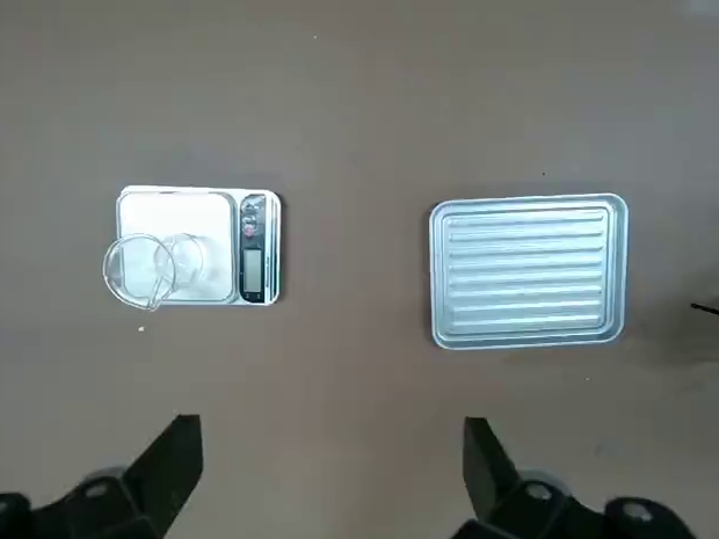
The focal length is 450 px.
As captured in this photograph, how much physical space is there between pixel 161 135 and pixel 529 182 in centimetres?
47.6

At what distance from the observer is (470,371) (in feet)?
2.015

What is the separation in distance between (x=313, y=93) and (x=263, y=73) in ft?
0.218

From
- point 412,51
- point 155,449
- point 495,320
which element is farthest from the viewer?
point 495,320

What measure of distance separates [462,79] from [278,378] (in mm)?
458

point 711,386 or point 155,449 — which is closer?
point 155,449

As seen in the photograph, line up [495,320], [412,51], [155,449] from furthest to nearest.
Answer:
1. [495,320]
2. [412,51]
3. [155,449]

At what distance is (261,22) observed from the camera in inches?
21.96

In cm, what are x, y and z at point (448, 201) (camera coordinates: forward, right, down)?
(57.3, 11.3, -8.7)

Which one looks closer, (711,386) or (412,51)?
(412,51)

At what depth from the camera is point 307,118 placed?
1.878 ft

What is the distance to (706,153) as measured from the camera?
1.898ft

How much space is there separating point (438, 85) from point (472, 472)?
1.748ft

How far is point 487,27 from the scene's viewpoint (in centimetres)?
55.9

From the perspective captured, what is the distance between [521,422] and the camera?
2.045 ft

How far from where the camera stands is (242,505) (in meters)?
0.635

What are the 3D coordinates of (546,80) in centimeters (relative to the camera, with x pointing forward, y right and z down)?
(56.7, 23.6, -23.8)

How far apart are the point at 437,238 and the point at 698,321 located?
38.0 centimetres

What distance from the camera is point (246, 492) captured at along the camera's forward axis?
63.2 centimetres

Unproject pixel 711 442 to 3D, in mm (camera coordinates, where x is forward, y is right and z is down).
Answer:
(628, 499, 245)

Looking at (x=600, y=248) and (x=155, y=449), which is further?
(x=600, y=248)

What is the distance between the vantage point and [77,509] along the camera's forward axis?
9.0 cm

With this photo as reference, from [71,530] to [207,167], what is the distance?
546 millimetres
